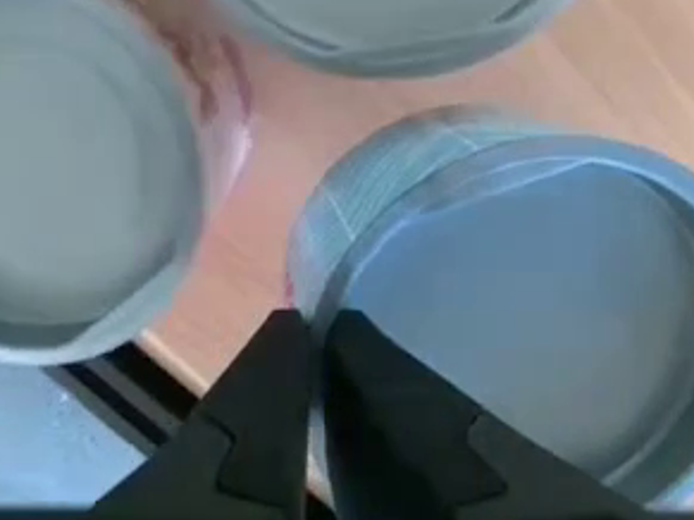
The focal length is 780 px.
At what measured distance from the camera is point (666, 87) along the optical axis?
16.7 centimetres

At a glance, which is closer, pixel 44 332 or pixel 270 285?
pixel 44 332

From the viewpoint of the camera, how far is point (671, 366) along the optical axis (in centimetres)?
12.6

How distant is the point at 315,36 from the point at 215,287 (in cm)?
9.1

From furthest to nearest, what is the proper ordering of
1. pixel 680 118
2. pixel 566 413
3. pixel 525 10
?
1. pixel 680 118
2. pixel 566 413
3. pixel 525 10

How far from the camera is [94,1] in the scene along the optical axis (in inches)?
4.20

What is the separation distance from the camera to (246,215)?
0.180m

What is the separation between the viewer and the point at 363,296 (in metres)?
0.115

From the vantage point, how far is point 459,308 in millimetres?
118

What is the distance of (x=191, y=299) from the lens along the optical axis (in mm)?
188

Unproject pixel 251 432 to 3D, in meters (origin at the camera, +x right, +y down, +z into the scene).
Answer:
(-0.008, 0.015, 0.067)

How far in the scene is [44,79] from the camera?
4.48 inches

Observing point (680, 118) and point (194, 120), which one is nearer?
point (194, 120)

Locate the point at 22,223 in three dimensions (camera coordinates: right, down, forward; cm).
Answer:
(-5.4, -0.6, 12.4)

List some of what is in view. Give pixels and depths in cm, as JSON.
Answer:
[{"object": "grey-topped can", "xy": [549, 313], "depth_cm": 12.1}]

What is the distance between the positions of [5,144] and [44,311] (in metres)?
0.029

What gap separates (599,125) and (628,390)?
0.067 meters

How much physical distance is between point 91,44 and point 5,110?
20 millimetres
